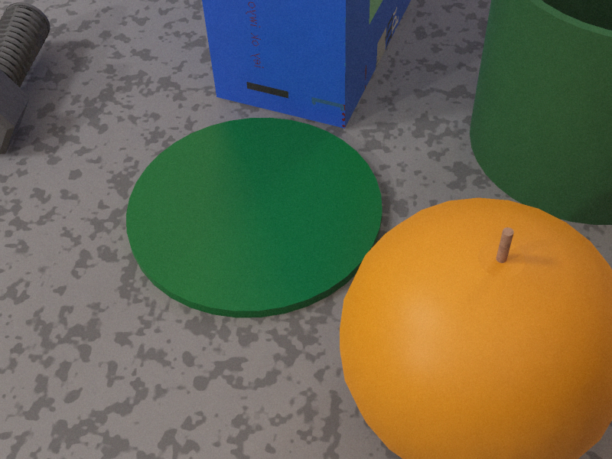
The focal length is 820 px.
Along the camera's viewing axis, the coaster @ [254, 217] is 29.2 cm out.
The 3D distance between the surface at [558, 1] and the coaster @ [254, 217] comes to 14.4 cm.
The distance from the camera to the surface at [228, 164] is 30.9 cm.
